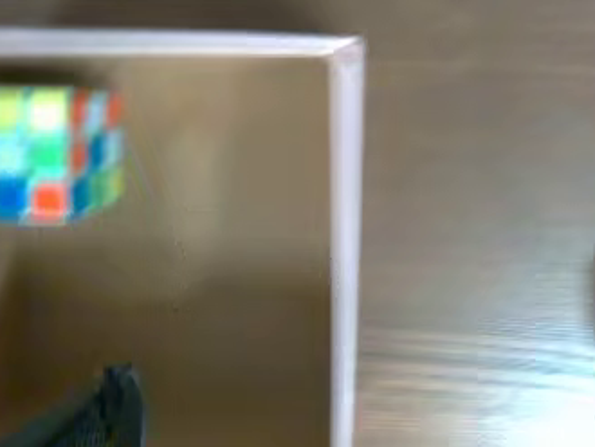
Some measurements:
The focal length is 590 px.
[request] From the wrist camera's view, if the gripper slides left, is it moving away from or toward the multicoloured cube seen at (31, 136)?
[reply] toward
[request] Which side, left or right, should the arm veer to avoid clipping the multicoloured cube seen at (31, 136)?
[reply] right
